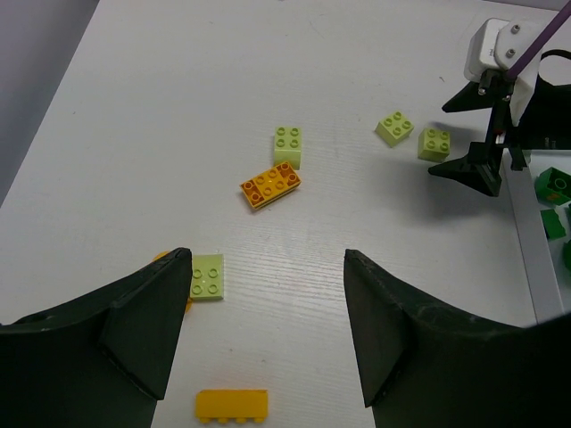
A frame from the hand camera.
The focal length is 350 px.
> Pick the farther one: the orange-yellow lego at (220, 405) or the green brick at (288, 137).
the green brick
